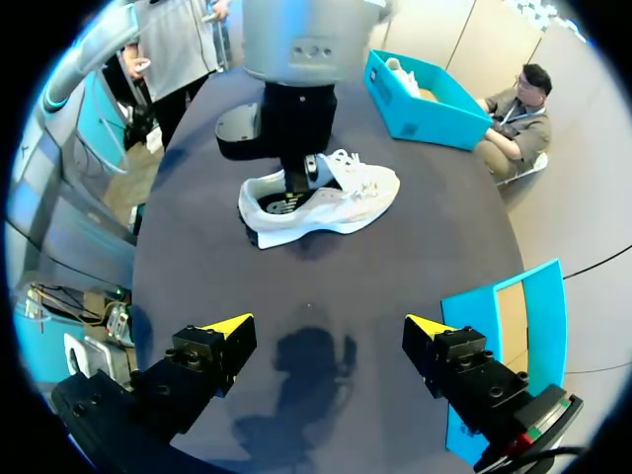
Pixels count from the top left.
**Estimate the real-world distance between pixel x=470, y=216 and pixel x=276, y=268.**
45.1 cm

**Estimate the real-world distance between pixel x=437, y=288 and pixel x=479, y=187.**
34.3 cm

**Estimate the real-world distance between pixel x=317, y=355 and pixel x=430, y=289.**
23.3 cm

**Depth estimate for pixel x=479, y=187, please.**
46.1 cm

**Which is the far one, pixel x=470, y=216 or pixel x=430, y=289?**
pixel x=470, y=216

